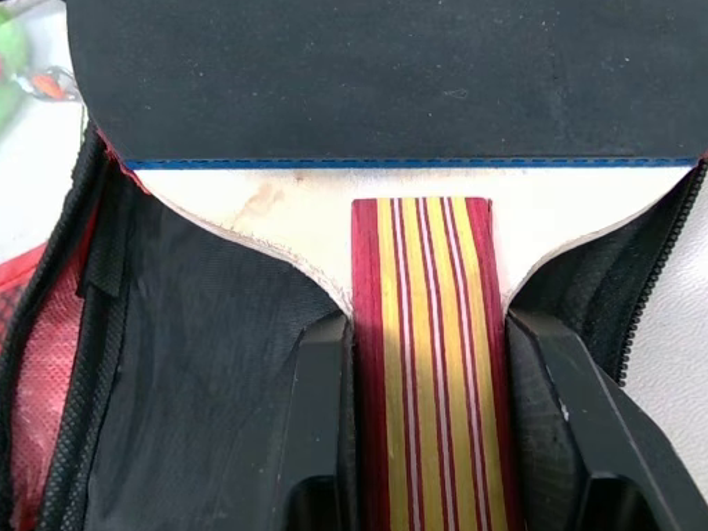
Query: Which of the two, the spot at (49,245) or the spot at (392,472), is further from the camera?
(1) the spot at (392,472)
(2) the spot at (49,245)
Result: 2
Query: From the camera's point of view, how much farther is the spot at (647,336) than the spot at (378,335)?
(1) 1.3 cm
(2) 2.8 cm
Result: 2
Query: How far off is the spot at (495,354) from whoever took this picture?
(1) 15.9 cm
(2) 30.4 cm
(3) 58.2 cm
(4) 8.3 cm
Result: 4
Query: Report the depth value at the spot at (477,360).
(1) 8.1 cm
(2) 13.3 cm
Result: 1
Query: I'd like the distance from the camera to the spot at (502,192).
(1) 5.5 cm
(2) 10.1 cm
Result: 2
